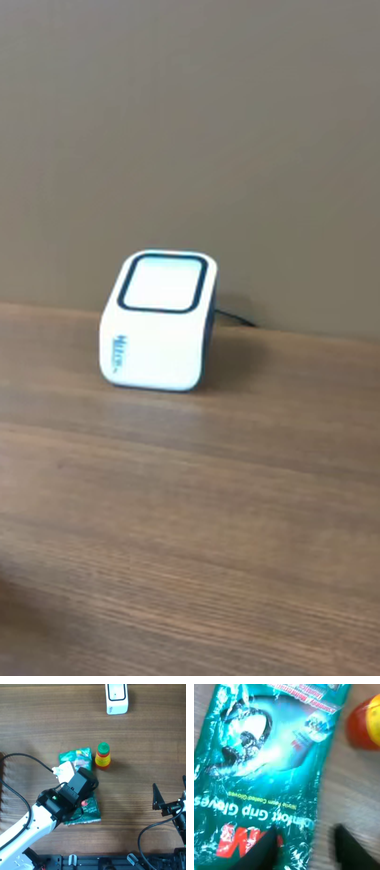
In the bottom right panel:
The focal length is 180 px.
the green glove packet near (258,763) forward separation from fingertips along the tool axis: 9.2 cm
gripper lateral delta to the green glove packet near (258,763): Left by 4.9 cm
